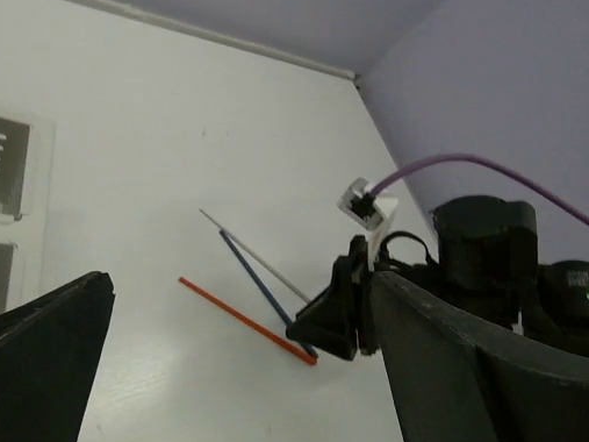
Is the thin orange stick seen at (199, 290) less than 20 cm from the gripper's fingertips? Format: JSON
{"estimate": false}
